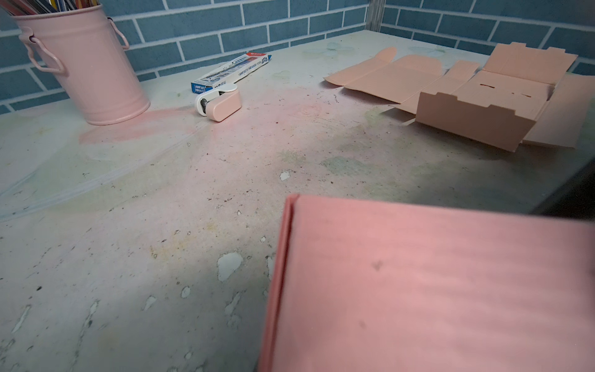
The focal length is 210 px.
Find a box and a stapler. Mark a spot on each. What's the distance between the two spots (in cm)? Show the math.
Box: pixel (236, 68), depth ≈ 40.3 cm
Stapler: pixel (218, 102), depth ≈ 28.6 cm
Gap in the image plane ≈ 11.4 cm
Depth gap = 40.3 - 28.6 = 11.7 cm
Straight-line distance = sqrt(gap in the image plane^2 + depth gap^2) = sqrt(11.4^2 + 11.7^2) = 16.3 cm
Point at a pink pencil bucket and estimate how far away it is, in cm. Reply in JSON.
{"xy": [73, 39], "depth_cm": 24.7}
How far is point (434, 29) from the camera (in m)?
0.565
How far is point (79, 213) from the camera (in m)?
0.199
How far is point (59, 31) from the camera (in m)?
0.238
